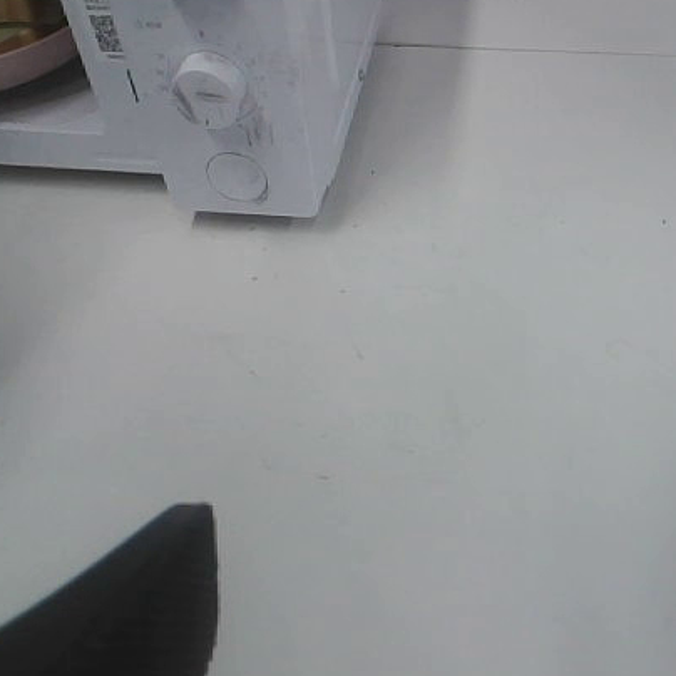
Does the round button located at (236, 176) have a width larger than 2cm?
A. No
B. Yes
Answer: B
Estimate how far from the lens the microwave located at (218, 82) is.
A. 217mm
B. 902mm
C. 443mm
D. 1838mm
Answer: C
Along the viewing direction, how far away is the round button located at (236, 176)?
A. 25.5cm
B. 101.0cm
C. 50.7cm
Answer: C
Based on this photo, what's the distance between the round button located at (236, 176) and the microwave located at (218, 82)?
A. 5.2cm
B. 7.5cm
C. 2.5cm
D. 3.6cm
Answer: B
